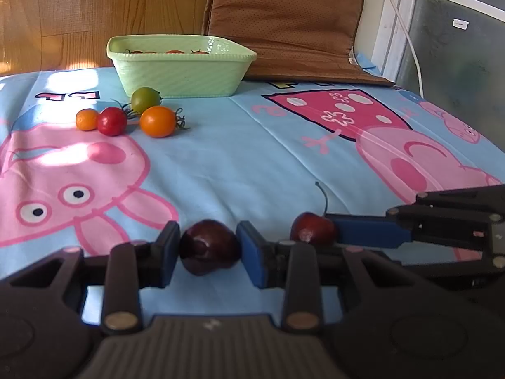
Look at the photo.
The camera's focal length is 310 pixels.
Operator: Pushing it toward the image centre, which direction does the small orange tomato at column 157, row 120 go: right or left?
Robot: right
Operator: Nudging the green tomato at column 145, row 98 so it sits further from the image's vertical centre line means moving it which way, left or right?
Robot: left
